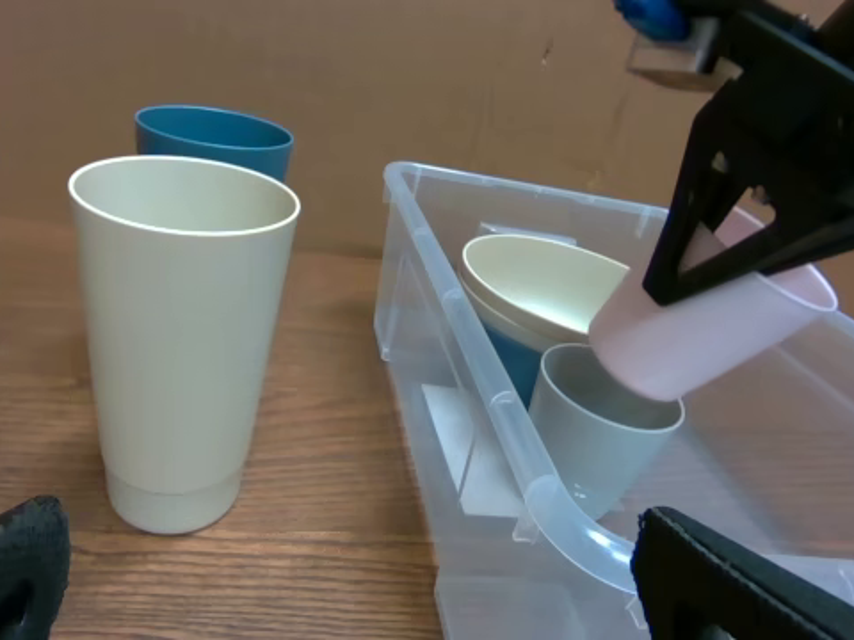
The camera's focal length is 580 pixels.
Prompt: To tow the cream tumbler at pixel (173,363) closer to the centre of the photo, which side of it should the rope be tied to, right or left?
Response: right

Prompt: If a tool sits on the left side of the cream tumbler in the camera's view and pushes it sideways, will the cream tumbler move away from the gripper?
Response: no

